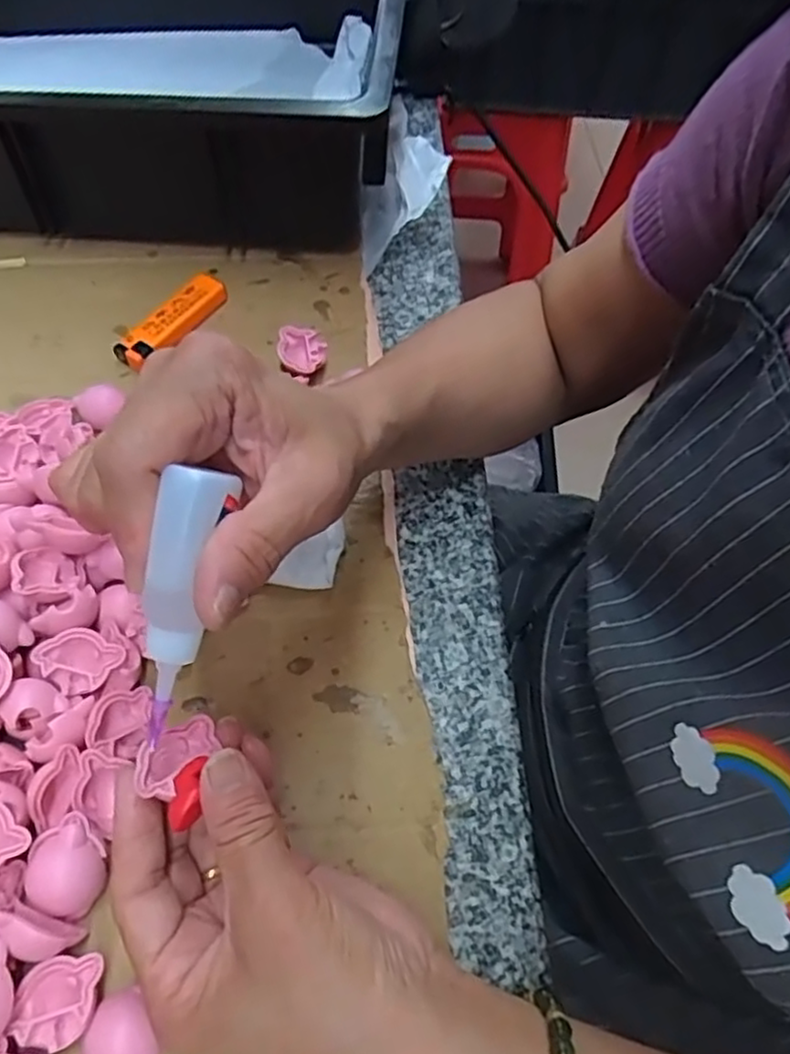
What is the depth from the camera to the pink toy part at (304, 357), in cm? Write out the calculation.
Opposite edges: (301, 327), (301, 382)
Real size across the line of sight ≈ 3.3 cm
Size in the image = 382 − 327 = 55 px
Focal length ≈ 690 px
Depth = focal length × real size ÷ size in the image = 690 × 3.3 ÷ 55 = 41.4 cm
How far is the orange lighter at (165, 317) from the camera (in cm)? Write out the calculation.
Opposite edges: (120, 362), (221, 281)
Real size across the line of sight ≈ 7.9 cm
Size in the image = √((221 − 120)² + (362 − 281)²) = 129 px
Depth = focal length × real size ÷ size in the image = 690 × 7.9 ÷ 129 = 42.3 cm
